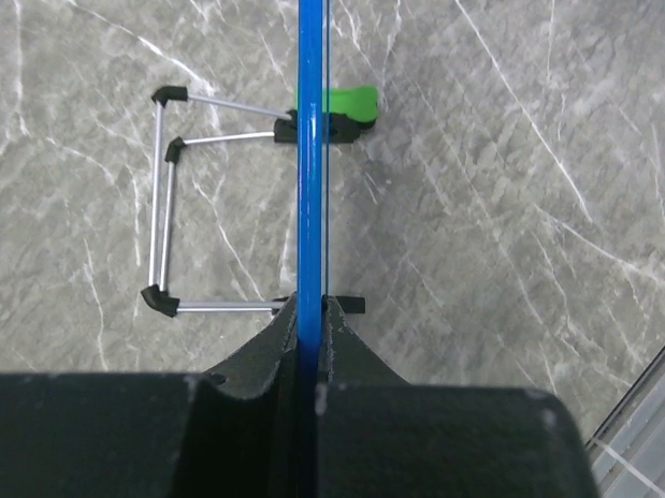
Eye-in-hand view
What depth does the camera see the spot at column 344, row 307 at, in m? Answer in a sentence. The depth at the spot at column 344, row 307 is 0.326 m.
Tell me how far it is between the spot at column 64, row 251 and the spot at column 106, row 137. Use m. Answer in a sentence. The spot at column 64, row 251 and the spot at column 106, row 137 sit about 0.112 m from each other.
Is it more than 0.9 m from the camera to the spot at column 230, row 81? No.
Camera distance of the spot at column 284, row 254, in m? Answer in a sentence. The distance from the camera to the spot at column 284, row 254 is 0.361 m.
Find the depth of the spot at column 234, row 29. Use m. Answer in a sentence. Relative to the camera, the spot at column 234, row 29 sits at a depth of 0.409 m.
